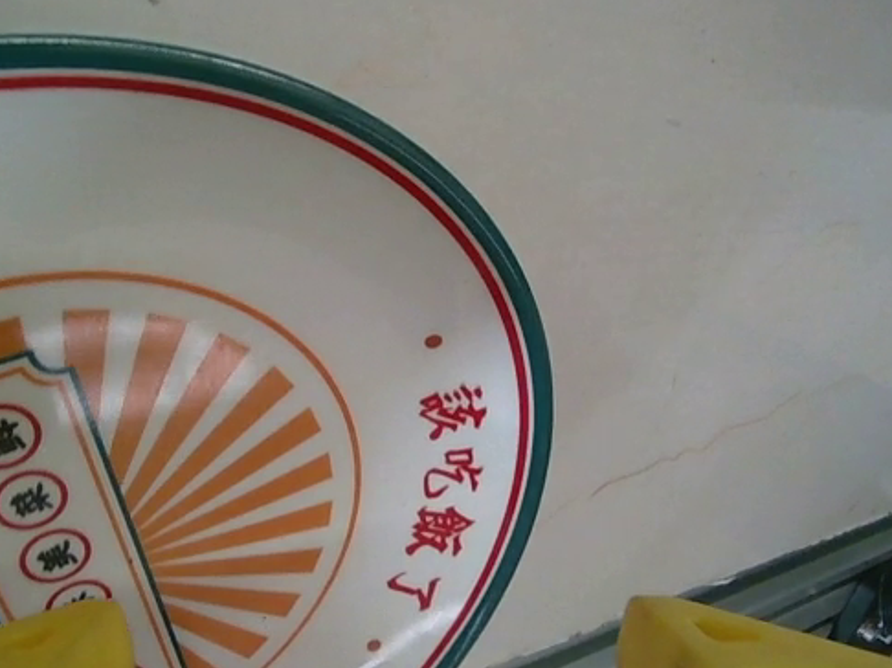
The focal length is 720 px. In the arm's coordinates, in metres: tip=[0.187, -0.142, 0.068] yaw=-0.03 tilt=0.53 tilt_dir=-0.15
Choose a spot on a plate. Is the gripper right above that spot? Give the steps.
Plate: at (147, 331)
Going straight down, the gripper lands at: (239, 450)
Gap right in the image: about -0.013 m
Gap up in the image: about 0.028 m
Image right, in the arm's axes = (cos(yaw), sin(yaw)) = (cos(-0.03), sin(-0.03)) = (1.000, -0.030)
Image up, in the arm's axes = (-sin(yaw), cos(yaw)) = (0.030, 1.000)
Move = gap right * image right + gap up * image up = -0.013 * (1.000, -0.030) + 0.028 * (0.030, 1.000) = (-0.012, 0.028) m
New position = tip + move = (0.187, -0.142) + (-0.012, 0.028) = (0.175, -0.114) m
Distance to move = sqrt((-0.012)^2 + 0.028^2) = 0.030 m
Lined up (within 0.02 m)? 0.030 >= 0.02, so no
